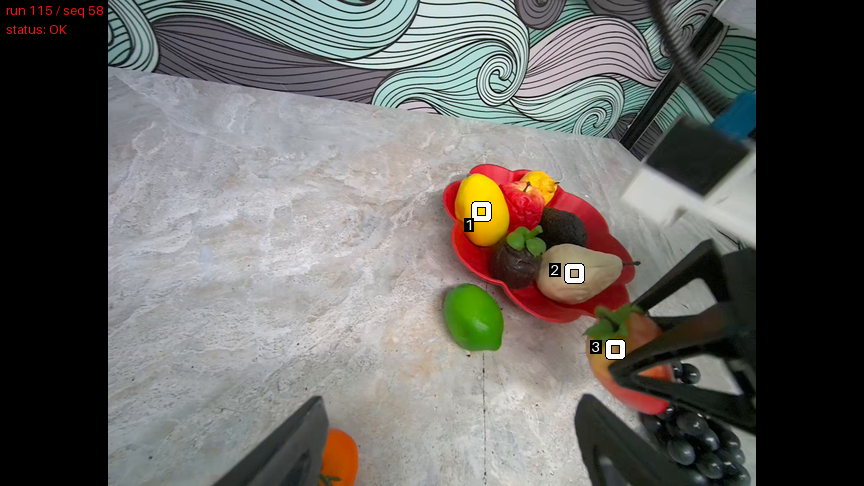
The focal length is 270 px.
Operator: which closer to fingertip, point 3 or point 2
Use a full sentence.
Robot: From the fingertips, the nearer of point 3 and point 2 is point 3.
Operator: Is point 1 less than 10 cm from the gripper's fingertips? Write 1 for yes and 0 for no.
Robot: 0
